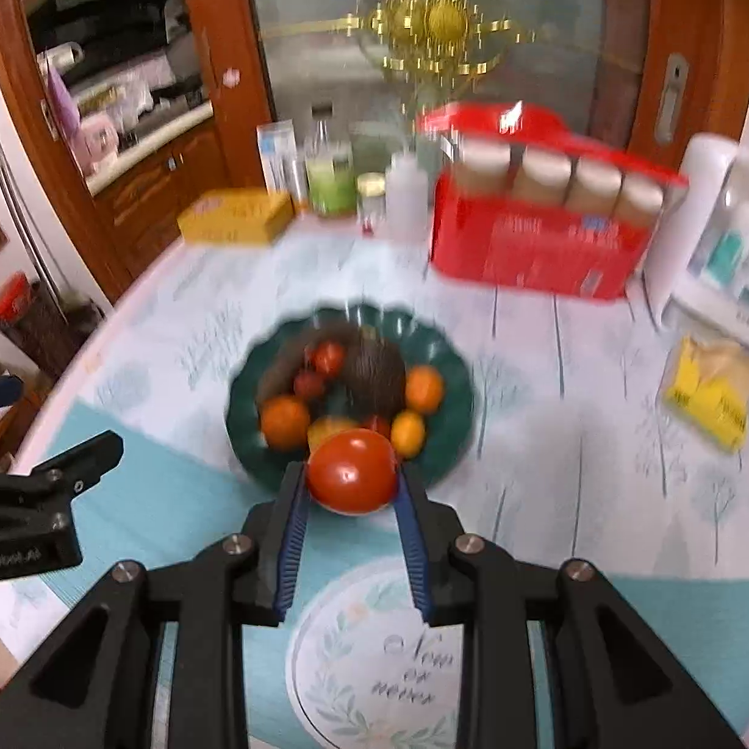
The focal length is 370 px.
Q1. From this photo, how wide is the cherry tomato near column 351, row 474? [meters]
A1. 0.028 m

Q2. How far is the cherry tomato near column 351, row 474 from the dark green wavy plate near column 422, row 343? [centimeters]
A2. 29.8 cm

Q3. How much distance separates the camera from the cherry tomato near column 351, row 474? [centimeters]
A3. 10.8 cm

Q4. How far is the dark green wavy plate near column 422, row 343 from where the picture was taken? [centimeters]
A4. 39.0 cm

